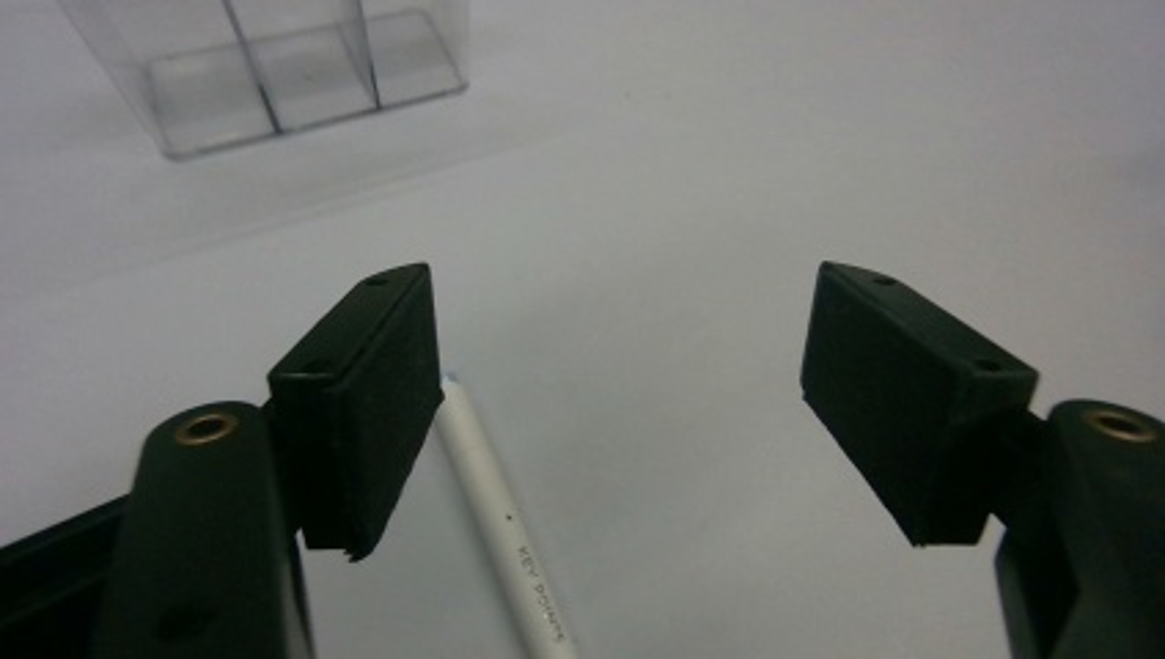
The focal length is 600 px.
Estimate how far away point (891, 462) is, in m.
0.088
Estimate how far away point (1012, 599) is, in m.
0.069
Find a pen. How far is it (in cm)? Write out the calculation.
Location: (501, 536)
Edge pixels: (478, 530), (519, 514)
Size in pixels = sqrt((519 - 478)^2 + (530 - 514)^2) = 44 px
Real size ≈ 1.4 cm
Distance from the camera = focal length * real size / size in pixels = 600 * 1.4 / 44 = 19.1 cm
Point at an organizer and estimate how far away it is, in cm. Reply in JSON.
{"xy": [276, 70], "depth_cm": 22.3}
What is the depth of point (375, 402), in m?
0.080
